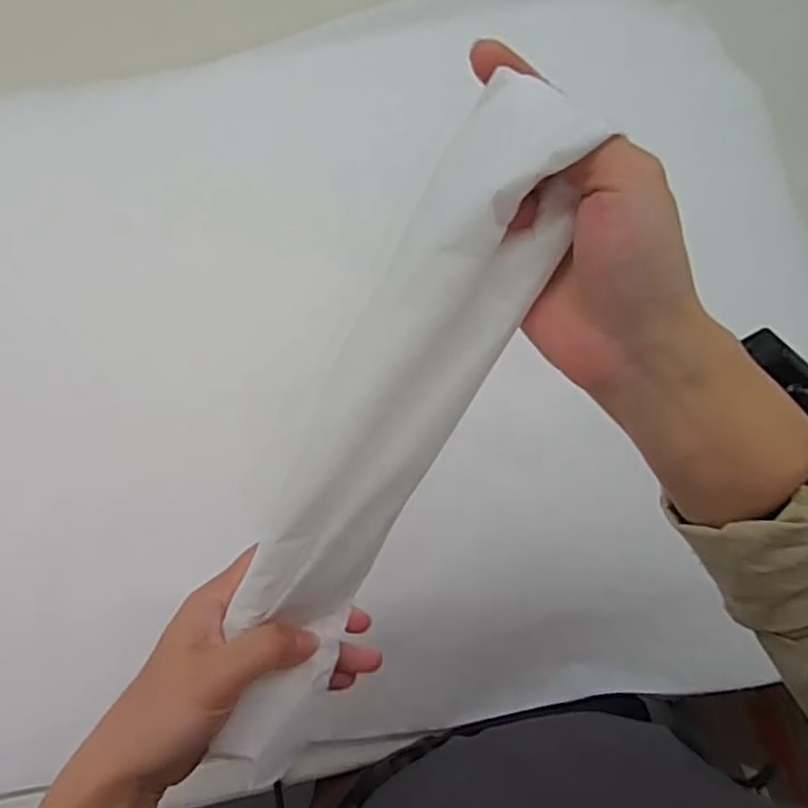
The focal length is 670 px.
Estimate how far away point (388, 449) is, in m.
0.259
